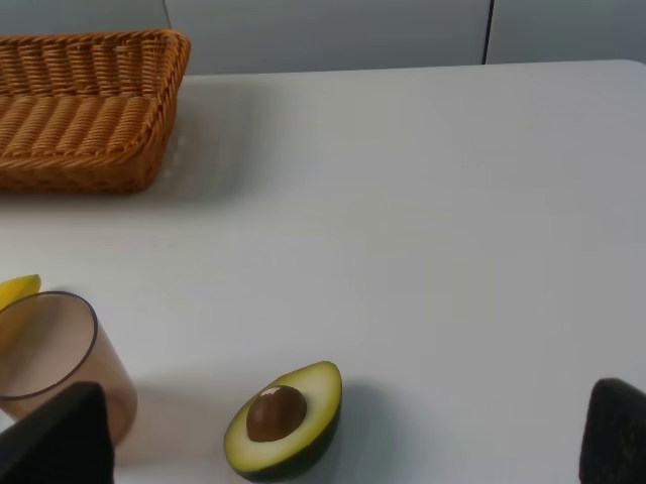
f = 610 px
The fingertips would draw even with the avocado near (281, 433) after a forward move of 18.2 cm.
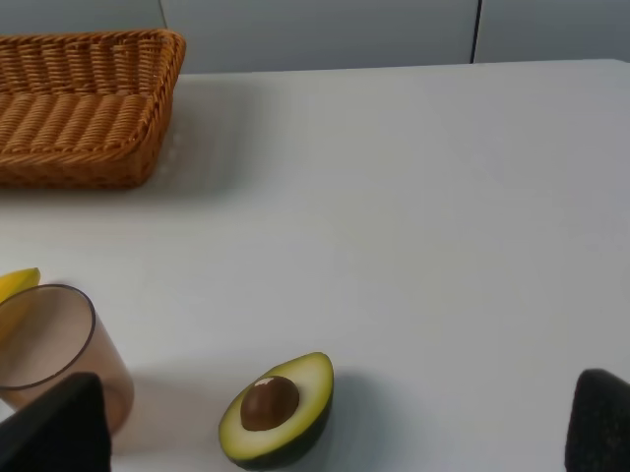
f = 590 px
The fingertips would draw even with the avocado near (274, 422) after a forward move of 18.3 cm.
